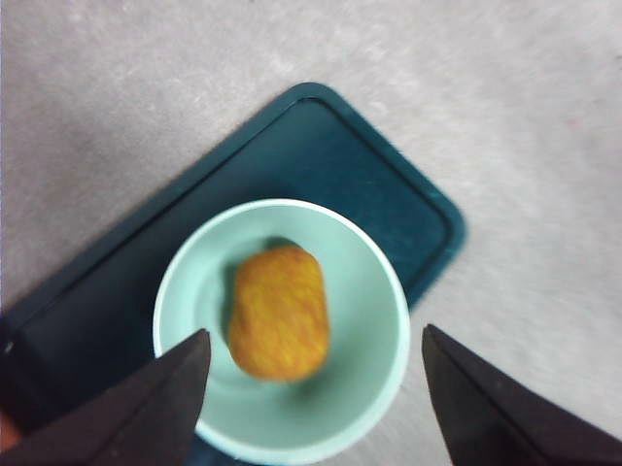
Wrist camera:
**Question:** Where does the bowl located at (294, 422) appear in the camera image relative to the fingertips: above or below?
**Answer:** Below

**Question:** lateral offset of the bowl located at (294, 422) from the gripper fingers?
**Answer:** Left 0.5in

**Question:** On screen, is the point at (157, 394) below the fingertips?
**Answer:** Yes

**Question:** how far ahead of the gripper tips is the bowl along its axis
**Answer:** Approx. 2.7in

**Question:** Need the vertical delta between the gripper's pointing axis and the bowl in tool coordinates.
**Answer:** Down 3.7in

